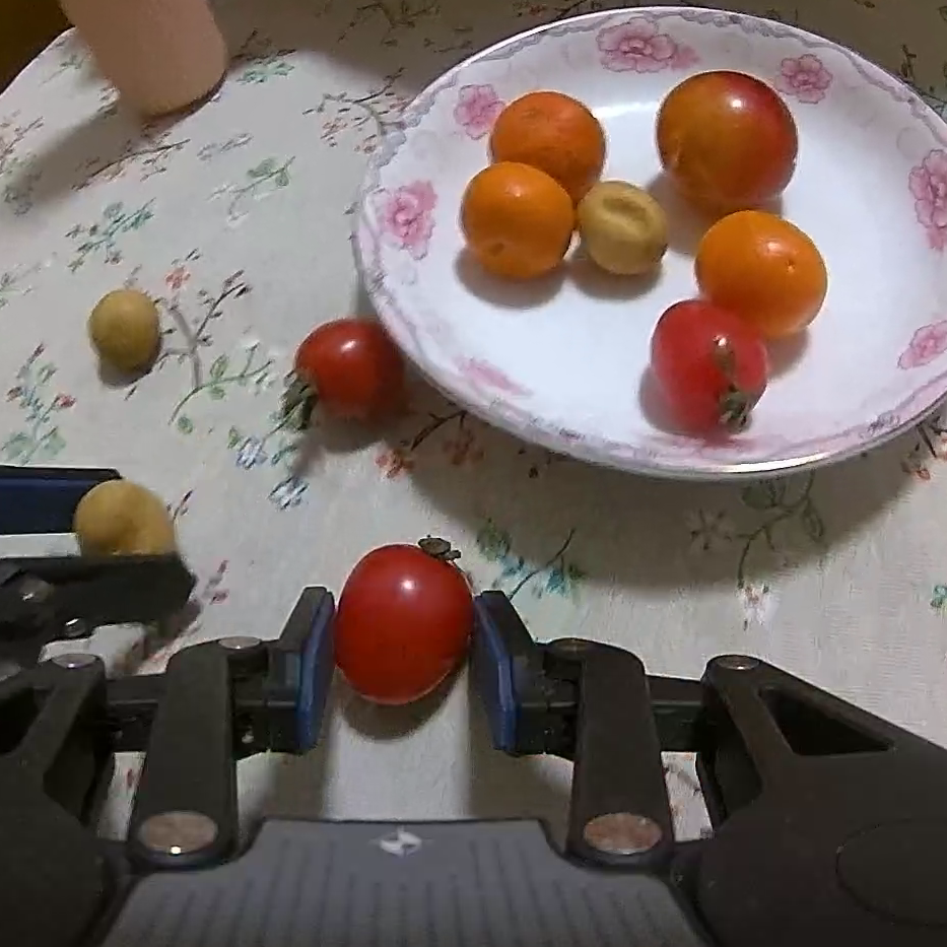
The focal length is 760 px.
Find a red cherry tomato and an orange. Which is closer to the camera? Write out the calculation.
Red cherry tomato: at (405, 600), depth ≈ 13.5 cm
Orange: at (519, 215), depth ≈ 19.1 cm
Compare the depths: 13.5 < 19.1
Answer: red cherry tomato
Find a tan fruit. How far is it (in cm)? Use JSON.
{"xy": [620, 220], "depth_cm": 18.8}
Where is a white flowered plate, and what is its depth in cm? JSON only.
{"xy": [546, 357], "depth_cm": 19.4}
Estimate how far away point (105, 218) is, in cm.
29.2
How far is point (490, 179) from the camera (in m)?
0.194
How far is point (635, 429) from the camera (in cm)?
17.1
